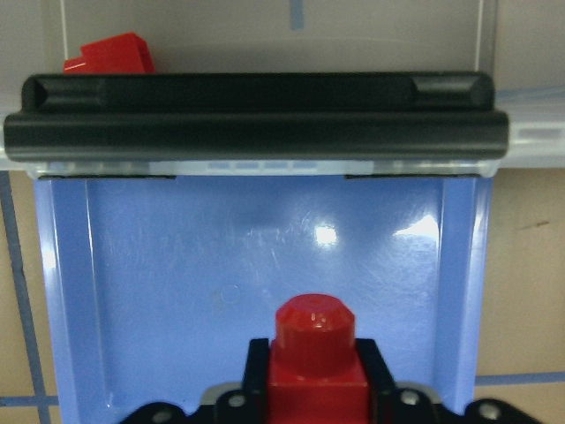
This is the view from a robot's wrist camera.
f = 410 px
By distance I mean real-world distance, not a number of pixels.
The spot at column 405, row 302 and the spot at column 489, row 16 are 9.1 inches apart.
As the crow flies, the spot at column 134, row 200 to the spot at column 334, row 136 is 8.8 inches.
The depth of the spot at column 489, row 16 is 11.8 inches.
